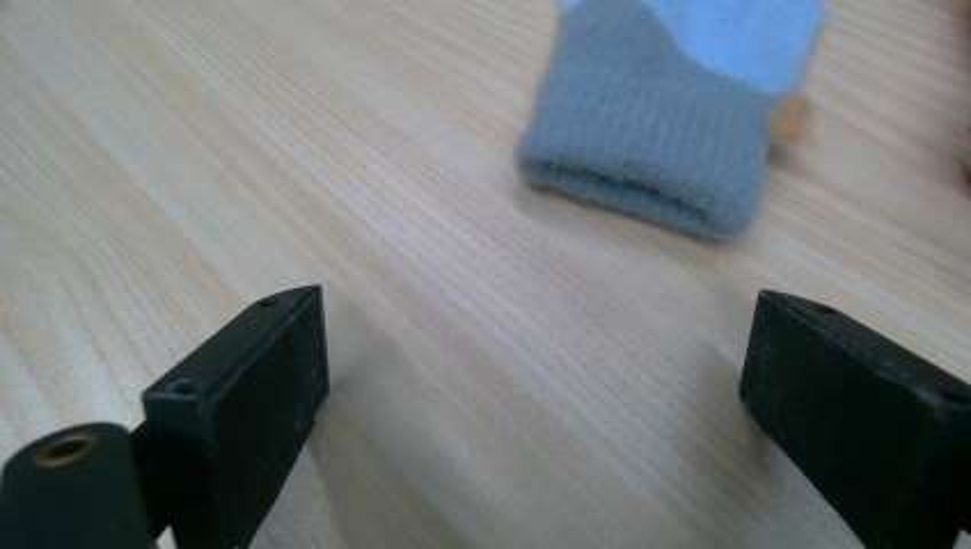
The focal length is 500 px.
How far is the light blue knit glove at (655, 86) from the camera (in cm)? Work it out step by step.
Actual size ≈ 5.7 cm
Endpoints: (552, 54), (768, 122)
Apparent size = sqrt((768 - 552)^2 + (122 - 54)^2) = 226 px
Distance from the camera = focal length * actual size / apparent size = 500 * 5.7 / 226 = 12.6 cm
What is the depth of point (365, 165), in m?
0.129
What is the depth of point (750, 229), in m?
0.120
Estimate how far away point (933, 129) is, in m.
0.135
